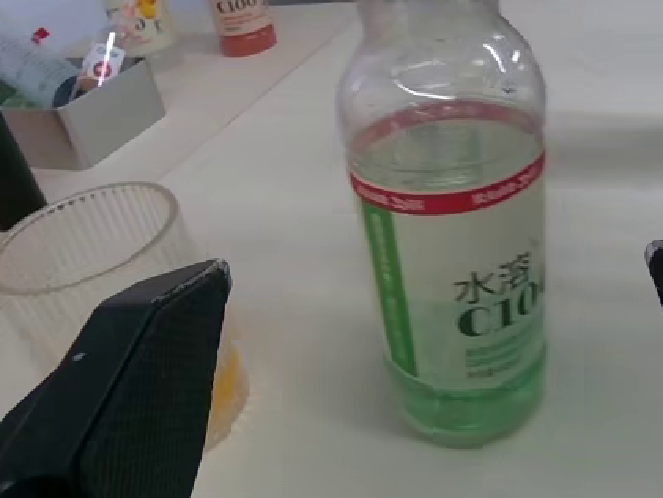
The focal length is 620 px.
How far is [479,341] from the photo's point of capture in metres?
0.206

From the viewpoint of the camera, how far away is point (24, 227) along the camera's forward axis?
0.792 feet

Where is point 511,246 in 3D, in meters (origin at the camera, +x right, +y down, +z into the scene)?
(0.056, -0.001, 0.192)

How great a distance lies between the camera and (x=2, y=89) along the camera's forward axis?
1.852ft

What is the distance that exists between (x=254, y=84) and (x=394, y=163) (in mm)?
439

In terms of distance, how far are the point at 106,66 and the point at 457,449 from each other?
0.424 meters

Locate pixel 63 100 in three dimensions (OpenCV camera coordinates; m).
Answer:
(-0.223, -0.125, 0.530)

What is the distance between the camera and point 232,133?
1.668ft

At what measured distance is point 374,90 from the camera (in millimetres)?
180

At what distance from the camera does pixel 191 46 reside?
724 millimetres

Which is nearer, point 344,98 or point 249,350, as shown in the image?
point 344,98

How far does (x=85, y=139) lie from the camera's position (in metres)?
0.493

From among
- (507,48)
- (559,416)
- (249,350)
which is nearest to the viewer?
(507,48)

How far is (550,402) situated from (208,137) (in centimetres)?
36.3

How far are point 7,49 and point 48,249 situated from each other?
1.278 ft

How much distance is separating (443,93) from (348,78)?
32 millimetres

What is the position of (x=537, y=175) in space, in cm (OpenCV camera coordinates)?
(6.4, -2.3, 18.8)

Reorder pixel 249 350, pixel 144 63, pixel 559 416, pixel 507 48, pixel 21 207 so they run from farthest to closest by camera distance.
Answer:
pixel 144 63
pixel 21 207
pixel 249 350
pixel 559 416
pixel 507 48

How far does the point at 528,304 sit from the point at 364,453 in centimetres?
8.5

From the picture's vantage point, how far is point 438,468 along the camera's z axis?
8.88 inches

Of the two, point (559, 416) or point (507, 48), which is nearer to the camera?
point (507, 48)

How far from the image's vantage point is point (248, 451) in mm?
254

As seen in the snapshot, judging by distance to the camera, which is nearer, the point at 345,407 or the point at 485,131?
the point at 485,131
